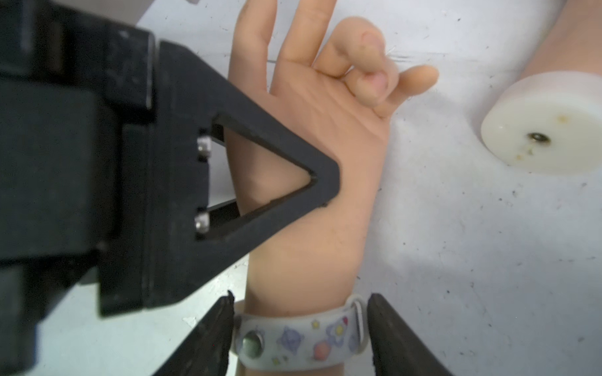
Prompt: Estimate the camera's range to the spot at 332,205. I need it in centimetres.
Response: 10.5 centimetres

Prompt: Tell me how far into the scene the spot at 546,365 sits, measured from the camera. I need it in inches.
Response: 4.5 inches

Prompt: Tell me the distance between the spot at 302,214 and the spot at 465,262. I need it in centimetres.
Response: 10.3 centimetres

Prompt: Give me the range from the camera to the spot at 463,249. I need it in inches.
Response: 5.1 inches

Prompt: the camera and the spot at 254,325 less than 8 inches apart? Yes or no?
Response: yes

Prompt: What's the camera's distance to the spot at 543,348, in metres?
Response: 0.116 metres

